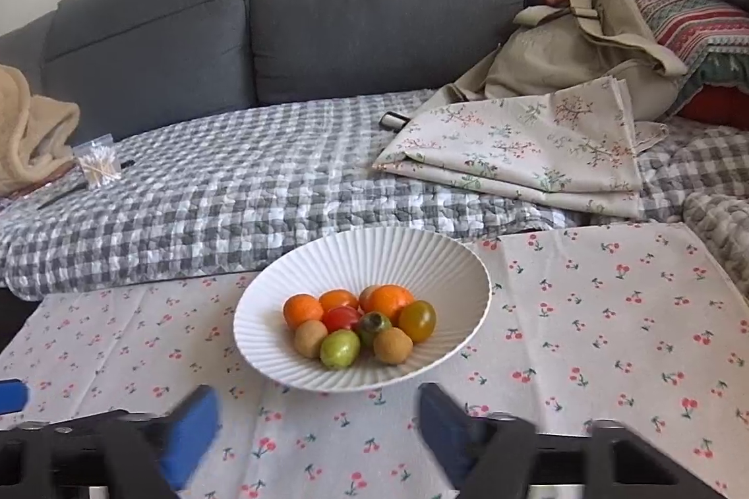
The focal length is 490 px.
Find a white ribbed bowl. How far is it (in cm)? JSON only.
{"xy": [440, 270], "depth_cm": 43.7}
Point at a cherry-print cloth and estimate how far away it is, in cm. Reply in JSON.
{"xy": [620, 321], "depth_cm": 35.6}
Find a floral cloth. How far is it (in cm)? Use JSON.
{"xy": [565, 148], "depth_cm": 52.9}
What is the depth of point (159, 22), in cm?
100.0
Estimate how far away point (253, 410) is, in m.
0.38
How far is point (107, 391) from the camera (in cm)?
44.1
